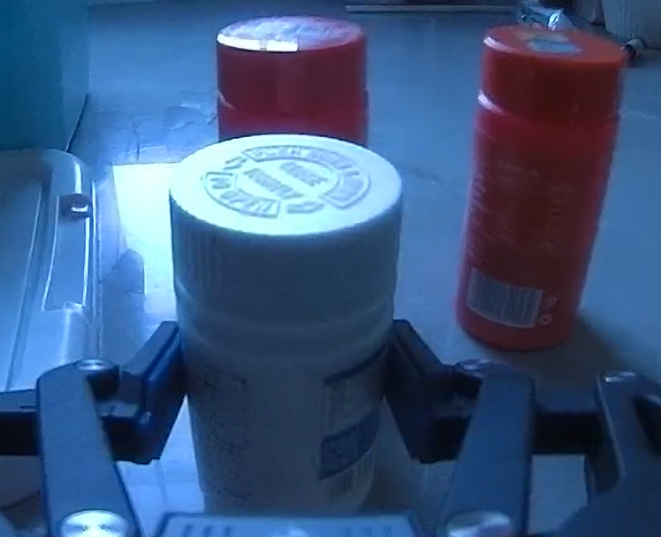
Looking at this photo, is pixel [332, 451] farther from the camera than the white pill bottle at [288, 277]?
yes
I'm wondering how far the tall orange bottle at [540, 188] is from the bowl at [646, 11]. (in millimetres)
557 millimetres
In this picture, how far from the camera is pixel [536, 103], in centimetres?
18.6 centimetres
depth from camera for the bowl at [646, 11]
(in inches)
24.2 inches
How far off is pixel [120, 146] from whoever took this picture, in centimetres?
38.7 centimetres
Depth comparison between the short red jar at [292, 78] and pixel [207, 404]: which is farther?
the short red jar at [292, 78]
